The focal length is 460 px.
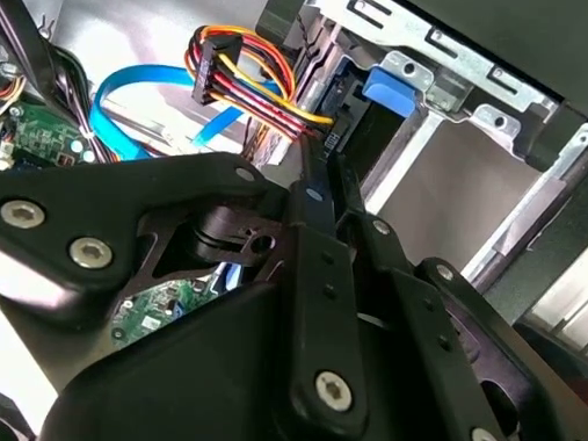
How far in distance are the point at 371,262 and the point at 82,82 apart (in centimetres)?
18.8

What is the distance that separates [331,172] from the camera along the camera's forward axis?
0.153 meters

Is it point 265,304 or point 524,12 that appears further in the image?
point 524,12

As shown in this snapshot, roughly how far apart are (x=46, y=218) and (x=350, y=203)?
0.275ft

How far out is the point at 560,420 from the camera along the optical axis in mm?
89

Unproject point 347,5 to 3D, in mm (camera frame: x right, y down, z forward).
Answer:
(14, -58, 121)

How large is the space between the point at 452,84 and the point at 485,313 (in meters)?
0.073

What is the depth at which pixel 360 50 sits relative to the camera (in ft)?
0.474

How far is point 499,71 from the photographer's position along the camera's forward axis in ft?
0.428

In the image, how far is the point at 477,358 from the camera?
0.365ft

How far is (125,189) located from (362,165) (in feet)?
0.312

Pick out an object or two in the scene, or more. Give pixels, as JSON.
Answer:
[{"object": "flat blue data cable", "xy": [138, 80]}]

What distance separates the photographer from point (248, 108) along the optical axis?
0.157 meters

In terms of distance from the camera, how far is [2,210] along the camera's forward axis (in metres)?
0.069

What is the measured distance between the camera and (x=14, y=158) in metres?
0.296

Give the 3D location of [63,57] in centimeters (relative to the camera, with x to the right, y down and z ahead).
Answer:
(-11.6, -8.2, 22.3)

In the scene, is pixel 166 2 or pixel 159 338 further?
pixel 166 2

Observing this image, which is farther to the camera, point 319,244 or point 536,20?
point 536,20
